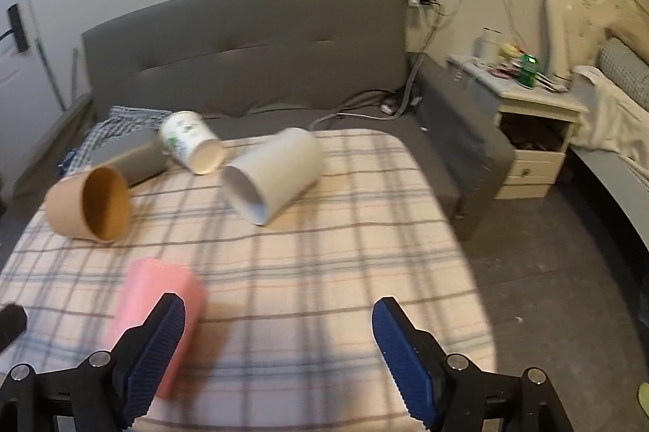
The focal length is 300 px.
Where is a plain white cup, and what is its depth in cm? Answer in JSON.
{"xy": [275, 170], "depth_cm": 28.7}
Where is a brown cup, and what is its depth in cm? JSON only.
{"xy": [89, 204], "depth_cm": 35.4}
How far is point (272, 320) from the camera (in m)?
0.24
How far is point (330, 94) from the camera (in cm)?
92.9
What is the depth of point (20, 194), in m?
0.67
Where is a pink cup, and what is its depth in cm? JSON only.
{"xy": [149, 277], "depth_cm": 20.1}
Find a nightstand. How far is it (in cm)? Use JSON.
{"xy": [519, 115], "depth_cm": 73.2}
